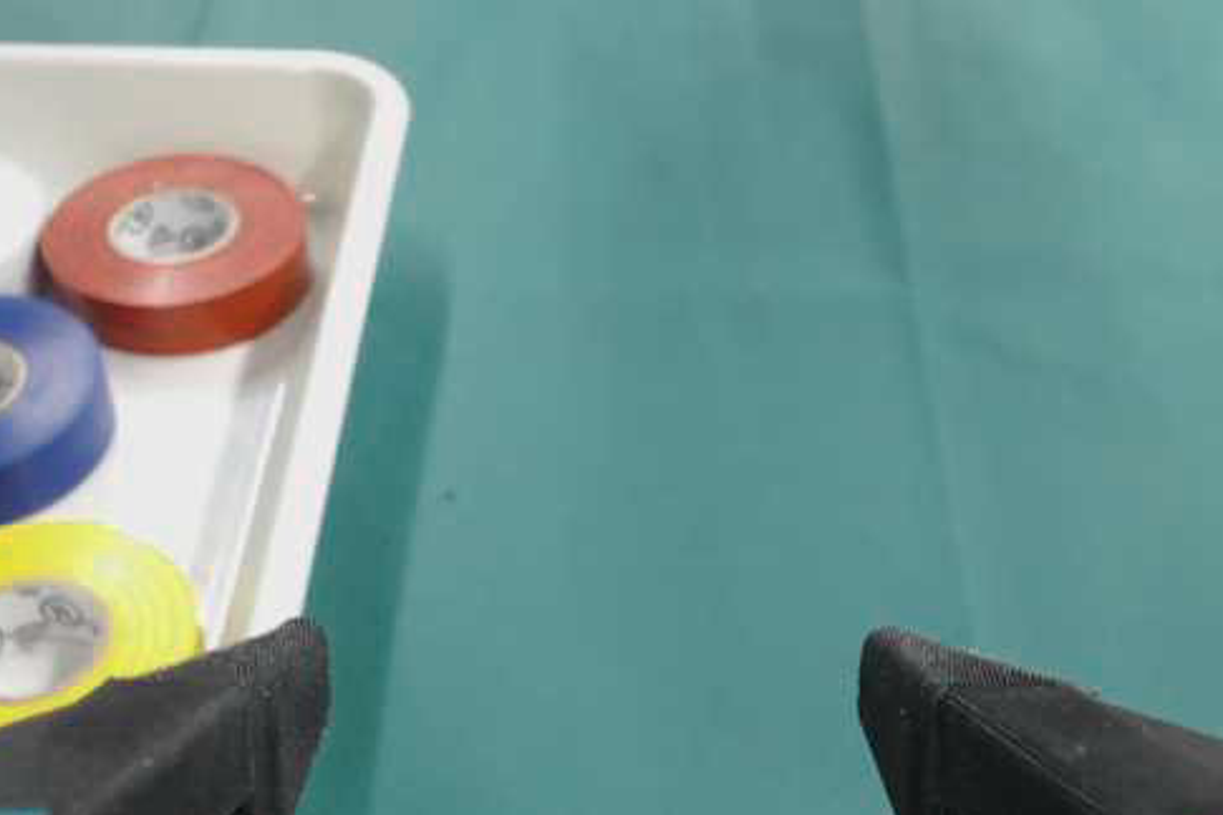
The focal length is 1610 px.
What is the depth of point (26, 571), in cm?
37.3
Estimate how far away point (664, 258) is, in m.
0.49
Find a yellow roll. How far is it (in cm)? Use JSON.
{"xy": [36, 611], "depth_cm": 37.1}
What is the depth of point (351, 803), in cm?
35.1
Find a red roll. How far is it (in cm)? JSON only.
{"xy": [177, 251], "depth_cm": 45.9}
